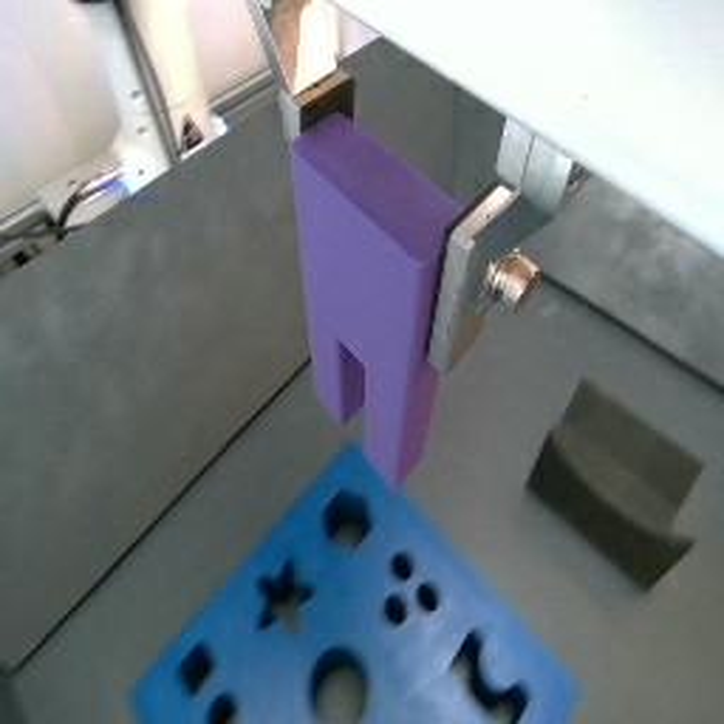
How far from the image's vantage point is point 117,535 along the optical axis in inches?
16.07

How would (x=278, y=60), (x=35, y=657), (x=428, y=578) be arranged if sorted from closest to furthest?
1. (x=278, y=60)
2. (x=428, y=578)
3. (x=35, y=657)

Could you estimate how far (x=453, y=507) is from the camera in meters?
0.433

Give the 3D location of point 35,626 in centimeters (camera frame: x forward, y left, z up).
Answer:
(37.0, 26.9, -16.6)

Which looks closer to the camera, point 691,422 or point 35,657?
point 35,657

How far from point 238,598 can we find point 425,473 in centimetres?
20.2

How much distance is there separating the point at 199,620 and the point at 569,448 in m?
0.370

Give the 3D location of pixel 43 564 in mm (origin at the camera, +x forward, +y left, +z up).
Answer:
(374, 264, -127)

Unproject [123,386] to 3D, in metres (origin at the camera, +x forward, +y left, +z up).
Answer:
(0.412, 0.216, -0.015)

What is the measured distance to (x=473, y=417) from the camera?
0.484m

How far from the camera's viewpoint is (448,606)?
0.339 metres

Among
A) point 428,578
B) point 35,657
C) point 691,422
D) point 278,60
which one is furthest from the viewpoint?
point 691,422

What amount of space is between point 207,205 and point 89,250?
0.117 m

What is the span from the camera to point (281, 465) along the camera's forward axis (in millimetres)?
460

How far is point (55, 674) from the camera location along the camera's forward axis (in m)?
0.366

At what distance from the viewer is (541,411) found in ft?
1.592

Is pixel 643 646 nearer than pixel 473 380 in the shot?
Yes

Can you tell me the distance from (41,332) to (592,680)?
0.509m

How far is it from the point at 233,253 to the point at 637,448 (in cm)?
43.9

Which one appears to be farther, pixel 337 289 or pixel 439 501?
pixel 439 501

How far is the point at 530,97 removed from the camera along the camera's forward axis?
0.071 meters

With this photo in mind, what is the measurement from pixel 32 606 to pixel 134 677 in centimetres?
9.7

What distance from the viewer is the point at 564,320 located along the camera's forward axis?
21.73 inches
